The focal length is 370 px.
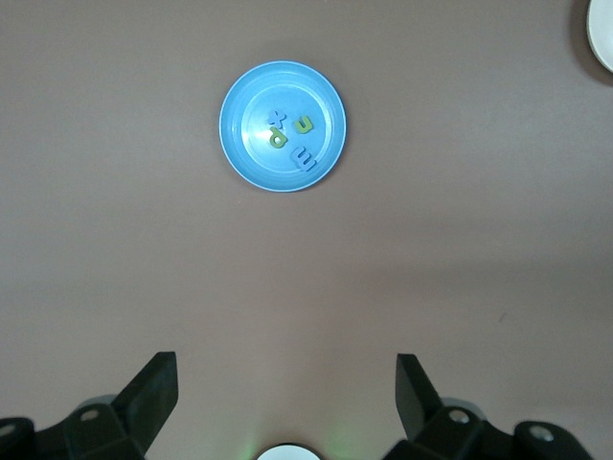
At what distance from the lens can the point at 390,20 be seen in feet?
1.878

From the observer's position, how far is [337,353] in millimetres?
665

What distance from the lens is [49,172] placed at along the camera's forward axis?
0.626m

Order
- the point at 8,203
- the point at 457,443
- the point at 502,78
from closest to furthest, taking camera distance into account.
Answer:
the point at 457,443 < the point at 502,78 < the point at 8,203

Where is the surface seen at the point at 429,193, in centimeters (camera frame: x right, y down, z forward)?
(19.9, -6.8, 61.5)

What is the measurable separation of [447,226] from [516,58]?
0.282 meters

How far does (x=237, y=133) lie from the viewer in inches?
23.48

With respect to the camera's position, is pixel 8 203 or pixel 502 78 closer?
pixel 502 78

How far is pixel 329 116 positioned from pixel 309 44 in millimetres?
116

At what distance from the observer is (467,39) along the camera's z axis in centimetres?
57.4

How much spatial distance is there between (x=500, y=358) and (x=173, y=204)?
634 mm

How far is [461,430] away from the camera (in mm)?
98

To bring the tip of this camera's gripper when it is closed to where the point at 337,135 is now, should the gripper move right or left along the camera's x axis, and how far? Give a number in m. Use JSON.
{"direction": "right", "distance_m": 0.055}

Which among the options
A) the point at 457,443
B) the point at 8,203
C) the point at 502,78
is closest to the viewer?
the point at 457,443

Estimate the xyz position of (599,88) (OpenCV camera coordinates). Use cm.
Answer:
(45.6, -22.9, 58.1)

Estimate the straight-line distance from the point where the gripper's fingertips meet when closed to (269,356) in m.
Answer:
0.533

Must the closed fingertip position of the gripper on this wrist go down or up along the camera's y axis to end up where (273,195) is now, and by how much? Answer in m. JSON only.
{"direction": "up", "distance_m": 0.126}

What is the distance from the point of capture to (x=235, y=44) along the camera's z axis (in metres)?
0.585

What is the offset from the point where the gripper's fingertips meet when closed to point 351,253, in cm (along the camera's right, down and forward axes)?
(8.1, -2.9, 47.1)

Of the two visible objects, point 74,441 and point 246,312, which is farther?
point 246,312

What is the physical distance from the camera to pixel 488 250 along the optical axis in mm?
628

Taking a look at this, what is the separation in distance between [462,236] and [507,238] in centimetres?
7.6

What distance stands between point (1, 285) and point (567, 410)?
1.048m

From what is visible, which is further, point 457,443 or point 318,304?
point 318,304

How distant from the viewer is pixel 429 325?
652mm

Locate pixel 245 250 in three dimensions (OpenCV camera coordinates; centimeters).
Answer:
(-11.0, 2.8, 63.9)

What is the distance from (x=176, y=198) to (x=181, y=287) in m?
0.155
